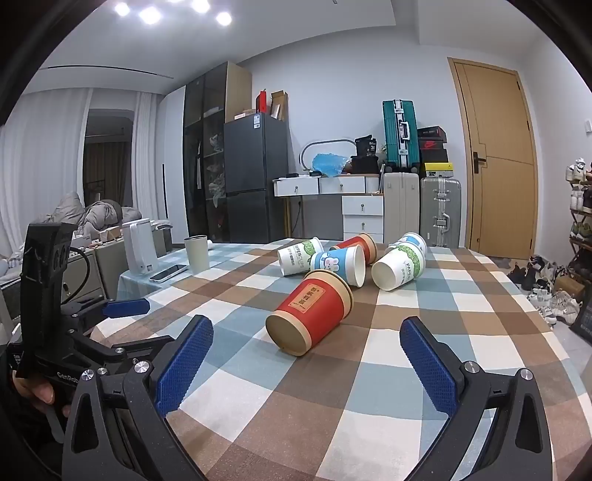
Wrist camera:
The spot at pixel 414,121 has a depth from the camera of 1.6 meters.
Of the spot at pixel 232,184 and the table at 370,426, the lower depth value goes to the table at 370,426.
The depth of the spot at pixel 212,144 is 2.8 meters.
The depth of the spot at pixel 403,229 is 1.8 meters.
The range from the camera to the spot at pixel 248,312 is 0.3 meters.
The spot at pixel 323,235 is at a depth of 2.6 meters.
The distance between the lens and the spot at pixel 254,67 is 2.6 meters.
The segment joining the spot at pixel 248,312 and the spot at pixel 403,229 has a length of 1.7 meters.
